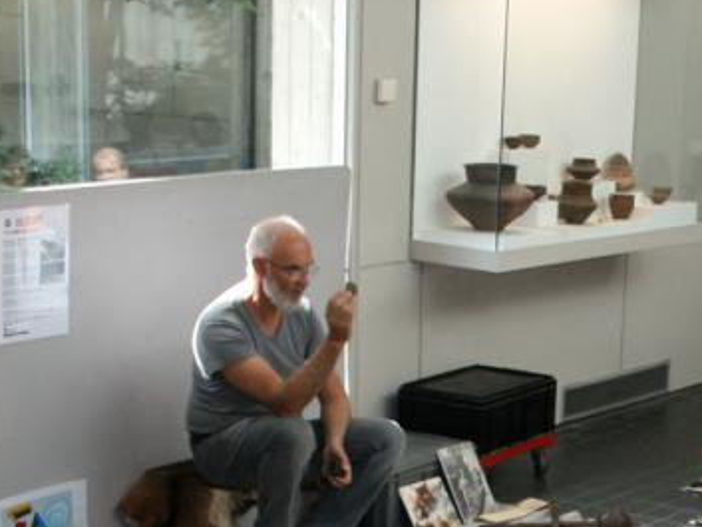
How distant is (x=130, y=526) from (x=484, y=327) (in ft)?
8.17

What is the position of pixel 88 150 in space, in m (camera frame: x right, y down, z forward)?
(-1.01, -0.44, 6.71)

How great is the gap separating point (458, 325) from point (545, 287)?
2.53 ft

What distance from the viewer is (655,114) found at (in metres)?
9.28

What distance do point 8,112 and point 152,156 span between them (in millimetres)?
728

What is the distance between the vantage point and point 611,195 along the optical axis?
29.5 feet

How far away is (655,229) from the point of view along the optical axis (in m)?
9.13

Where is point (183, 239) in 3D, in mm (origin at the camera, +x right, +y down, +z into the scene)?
(-668, -95, 6924)

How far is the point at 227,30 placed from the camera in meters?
7.30

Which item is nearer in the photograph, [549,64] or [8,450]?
[8,450]

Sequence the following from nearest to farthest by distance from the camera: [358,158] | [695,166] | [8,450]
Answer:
[8,450] → [358,158] → [695,166]

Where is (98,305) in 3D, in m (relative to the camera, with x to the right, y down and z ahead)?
(-0.97, 0.16, 6.65)

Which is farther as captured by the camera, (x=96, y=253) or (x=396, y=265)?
(x=396, y=265)

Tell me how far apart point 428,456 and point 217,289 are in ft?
4.04

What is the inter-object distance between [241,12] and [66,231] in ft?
4.63

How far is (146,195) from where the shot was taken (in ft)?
22.2

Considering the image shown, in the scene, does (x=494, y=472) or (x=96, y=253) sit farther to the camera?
(x=494, y=472)

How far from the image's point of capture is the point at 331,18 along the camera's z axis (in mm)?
7632

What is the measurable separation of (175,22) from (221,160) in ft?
2.03

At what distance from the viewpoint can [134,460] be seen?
271 inches

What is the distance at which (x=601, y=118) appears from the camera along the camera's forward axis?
895 centimetres

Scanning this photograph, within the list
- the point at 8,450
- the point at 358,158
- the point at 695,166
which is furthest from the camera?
the point at 695,166

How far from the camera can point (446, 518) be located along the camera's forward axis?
7.31 m
